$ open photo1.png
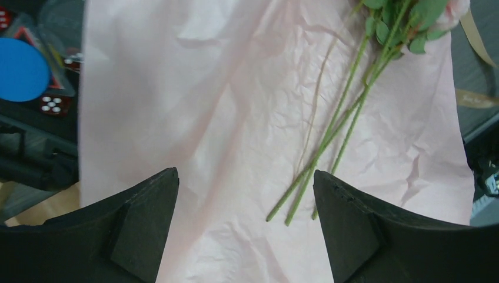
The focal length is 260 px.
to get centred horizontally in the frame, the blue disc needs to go right.
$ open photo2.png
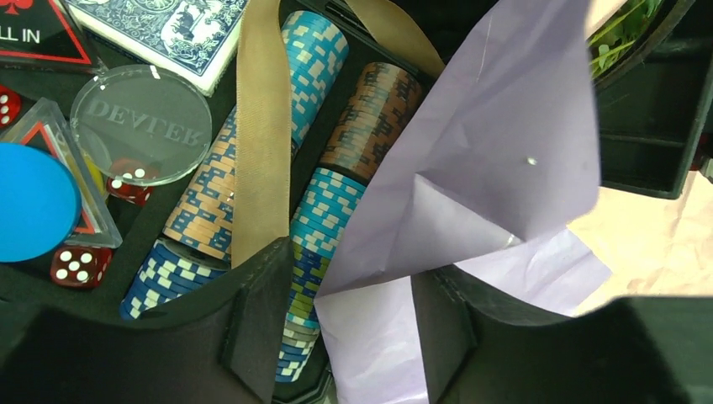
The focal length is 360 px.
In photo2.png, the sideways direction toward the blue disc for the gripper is left.
